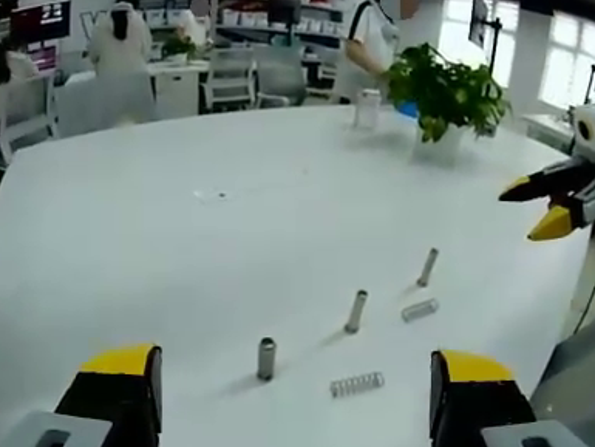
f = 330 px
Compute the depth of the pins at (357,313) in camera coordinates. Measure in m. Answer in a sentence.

The pins at (357,313) sits 0.34 m from the camera.

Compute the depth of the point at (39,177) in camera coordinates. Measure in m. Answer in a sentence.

The point at (39,177) sits 0.61 m from the camera.

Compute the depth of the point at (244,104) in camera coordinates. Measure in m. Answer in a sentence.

The point at (244,104) sits 3.01 m from the camera.

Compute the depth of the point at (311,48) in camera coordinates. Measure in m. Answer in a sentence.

The point at (311,48) sits 5.26 m from the camera.

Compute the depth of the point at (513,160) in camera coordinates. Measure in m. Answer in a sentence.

The point at (513,160) sits 1.06 m from the camera.

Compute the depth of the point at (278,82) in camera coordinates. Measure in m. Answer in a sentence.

The point at (278,82) sits 2.28 m from the camera.

